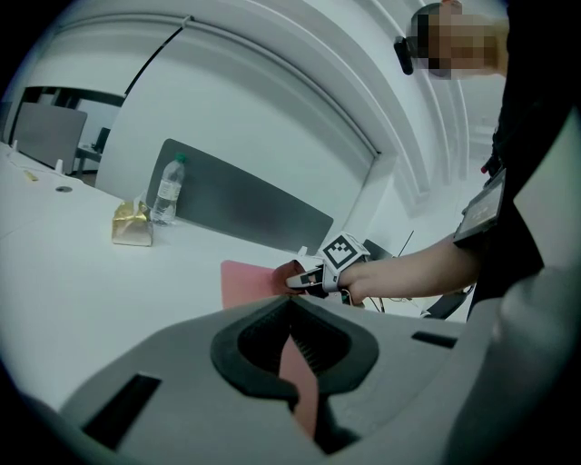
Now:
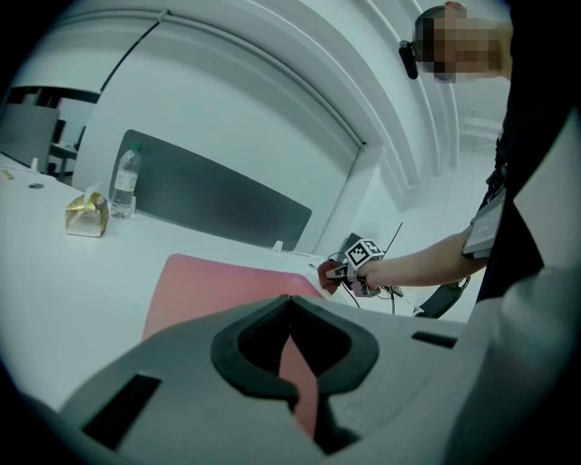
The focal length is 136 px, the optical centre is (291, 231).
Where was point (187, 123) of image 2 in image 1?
[217, 132]
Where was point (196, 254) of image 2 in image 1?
[240, 260]
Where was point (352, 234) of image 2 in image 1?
[366, 241]
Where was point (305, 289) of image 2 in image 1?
hidden
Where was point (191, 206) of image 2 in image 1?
[229, 215]
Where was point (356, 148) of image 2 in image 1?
[371, 157]
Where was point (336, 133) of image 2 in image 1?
[353, 143]
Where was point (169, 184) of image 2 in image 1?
[209, 194]
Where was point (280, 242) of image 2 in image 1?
[304, 248]
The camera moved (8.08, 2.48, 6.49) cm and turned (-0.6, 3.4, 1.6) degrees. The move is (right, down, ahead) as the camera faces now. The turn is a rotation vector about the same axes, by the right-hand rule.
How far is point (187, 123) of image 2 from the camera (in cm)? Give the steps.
Match in image 1: (217, 132)
Lens distortion: too large to triangulate
Depth: about 45.9 cm
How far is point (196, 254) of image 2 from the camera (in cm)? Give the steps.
Match in image 1: (240, 260)
Lens distortion: too large to triangulate
Depth: about 32.1 cm
